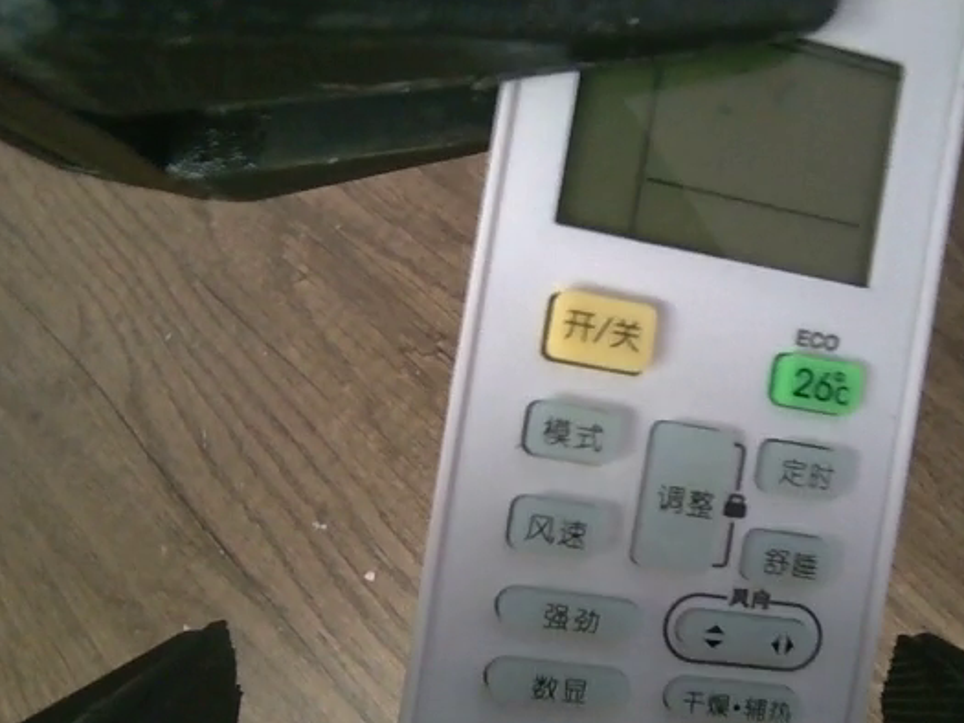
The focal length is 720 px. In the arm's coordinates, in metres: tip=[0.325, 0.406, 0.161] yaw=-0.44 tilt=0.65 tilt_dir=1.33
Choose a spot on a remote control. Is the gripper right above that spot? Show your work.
Remote control: at (694, 439)
Spot straight below the gripper: (573, 678)
Error right in the image ~ 0.016 m
Error up in the image ~ 0.030 m
Image right, in the arm's axes = (cos(yaw), sin(yaw)) = (cos(-0.44), sin(-0.44)) = (0.905, -0.426)
Image up, in the arm's axes = (-sin(yaw), cos(yaw)) = (0.426, 0.905)
Move = error right * image right + error up * image up = 0.016 * (0.905, -0.426) + 0.030 * (0.426, 0.905) = (0.027, 0.020) m
Goal = tip + move = (0.325, 0.406) + (0.027, 0.020) = (0.352, 0.426) m
Distance to move = sqrt(0.027**2 + 0.020**2) = 0.034 m
Lined up (within 0.02 m)? 0.034 >= 0.02, so no
